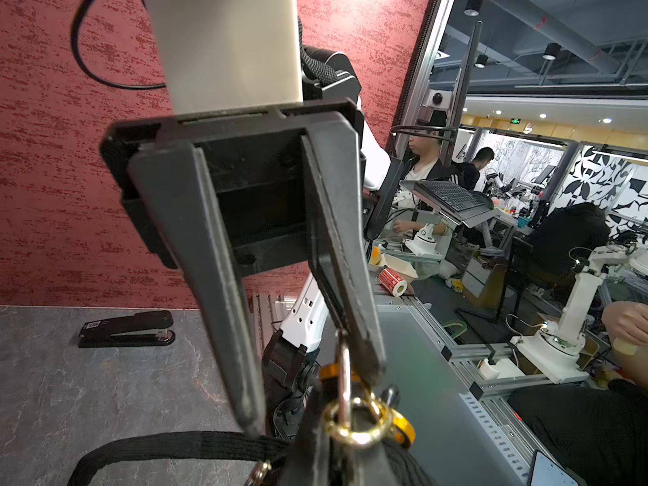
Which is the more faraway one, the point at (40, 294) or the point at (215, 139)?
The more distant is the point at (40, 294).
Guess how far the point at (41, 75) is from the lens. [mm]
Looks like 482 millimetres.
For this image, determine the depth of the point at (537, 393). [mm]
660 millimetres or so.
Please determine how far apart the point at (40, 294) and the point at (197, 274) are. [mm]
I'd say 813 millimetres.
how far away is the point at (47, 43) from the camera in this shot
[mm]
The camera is 468 millimetres from the point at (47, 43).
